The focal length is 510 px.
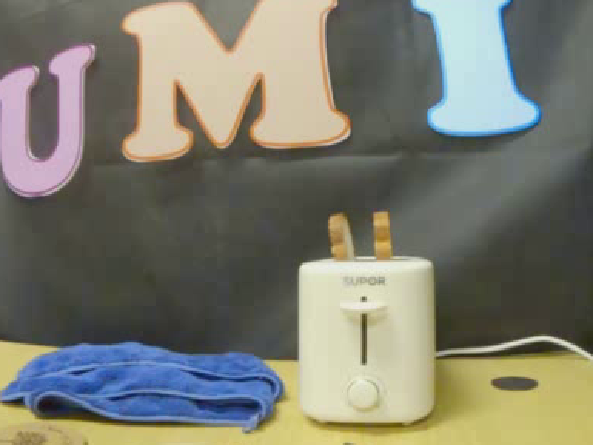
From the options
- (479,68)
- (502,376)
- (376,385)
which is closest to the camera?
(376,385)

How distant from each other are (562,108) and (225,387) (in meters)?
0.651

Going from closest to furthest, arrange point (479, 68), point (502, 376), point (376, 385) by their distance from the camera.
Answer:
point (376, 385), point (502, 376), point (479, 68)

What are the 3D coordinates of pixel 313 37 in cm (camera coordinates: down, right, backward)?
(-37.0, 2.8, -81.9)

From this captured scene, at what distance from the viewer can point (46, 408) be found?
1.430 ft

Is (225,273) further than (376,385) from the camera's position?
Yes

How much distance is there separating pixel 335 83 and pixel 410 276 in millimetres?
490

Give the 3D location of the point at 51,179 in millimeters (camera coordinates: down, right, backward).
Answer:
(-101, -472, -874)

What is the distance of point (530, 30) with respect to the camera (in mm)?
711

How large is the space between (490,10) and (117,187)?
2.443 feet

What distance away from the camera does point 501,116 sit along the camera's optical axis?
27.85 inches

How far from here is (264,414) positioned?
1.491ft

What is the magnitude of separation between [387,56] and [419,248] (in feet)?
1.219

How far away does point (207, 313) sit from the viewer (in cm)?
81.4

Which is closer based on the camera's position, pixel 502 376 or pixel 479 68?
pixel 502 376

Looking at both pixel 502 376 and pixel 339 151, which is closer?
pixel 502 376

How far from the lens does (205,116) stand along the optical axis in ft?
2.713

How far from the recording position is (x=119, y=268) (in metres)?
0.839

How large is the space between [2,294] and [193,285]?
433 mm

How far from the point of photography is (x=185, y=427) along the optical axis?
43.6 cm

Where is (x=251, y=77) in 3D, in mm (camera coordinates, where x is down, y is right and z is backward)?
(-286, -78, -825)

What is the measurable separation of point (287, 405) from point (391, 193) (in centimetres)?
41.1

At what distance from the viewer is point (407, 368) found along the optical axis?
425 millimetres
